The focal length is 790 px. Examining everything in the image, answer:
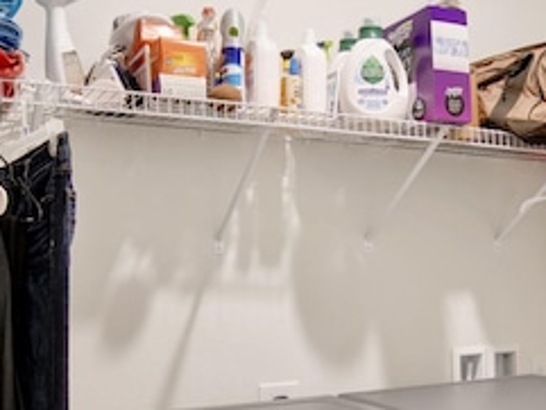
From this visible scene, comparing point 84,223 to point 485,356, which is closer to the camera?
point 84,223

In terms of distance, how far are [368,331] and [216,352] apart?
1.52ft

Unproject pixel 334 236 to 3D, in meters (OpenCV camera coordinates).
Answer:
(0.17, 0.09, 2.21)

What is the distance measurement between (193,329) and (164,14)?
2.59 ft

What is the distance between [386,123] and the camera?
1.90m

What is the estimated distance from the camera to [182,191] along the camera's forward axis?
2.02 meters

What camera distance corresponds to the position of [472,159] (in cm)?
243

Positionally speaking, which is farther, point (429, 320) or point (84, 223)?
point (429, 320)

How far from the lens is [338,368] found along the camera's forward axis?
2.18m

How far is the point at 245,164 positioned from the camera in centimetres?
211

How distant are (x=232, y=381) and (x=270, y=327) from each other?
18 centimetres

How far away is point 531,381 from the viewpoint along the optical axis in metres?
2.12

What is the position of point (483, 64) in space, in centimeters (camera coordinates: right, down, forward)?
(59, -39, 220)

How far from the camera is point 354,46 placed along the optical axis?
75.3 inches

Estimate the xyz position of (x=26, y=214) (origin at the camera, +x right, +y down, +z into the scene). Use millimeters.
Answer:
(-426, 20, 1438)

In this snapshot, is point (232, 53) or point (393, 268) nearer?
point (232, 53)

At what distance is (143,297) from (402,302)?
771mm

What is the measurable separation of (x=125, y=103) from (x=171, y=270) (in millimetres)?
471

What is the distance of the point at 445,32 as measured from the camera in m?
1.93

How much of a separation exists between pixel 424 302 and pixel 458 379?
26 centimetres

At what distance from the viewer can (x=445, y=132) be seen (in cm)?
196
